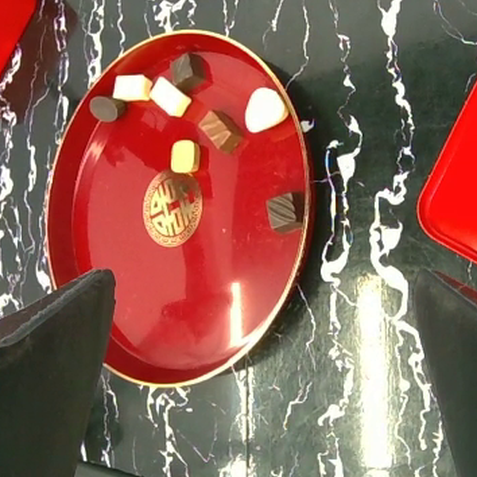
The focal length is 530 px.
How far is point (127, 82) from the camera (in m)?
0.494
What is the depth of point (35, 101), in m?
0.608
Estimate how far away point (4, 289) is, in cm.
60.7
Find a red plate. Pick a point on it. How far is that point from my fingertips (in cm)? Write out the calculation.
Where the fingertips would meet: pixel (261, 282), depth ≈ 14.9 cm
Red plate: pixel (204, 287), depth ≈ 44.1 cm
Ahead = object depth − fingertip depth = 44.1 − 14.9 = 29.2 cm
Right of the fingertips ≈ -5.2 cm
Down from the fingertips ≈ 4.3 cm
Total distance = √(ahead² + right² + down²) = √(29.2² + (-5.2)² + 4.3²) = 30.0 cm
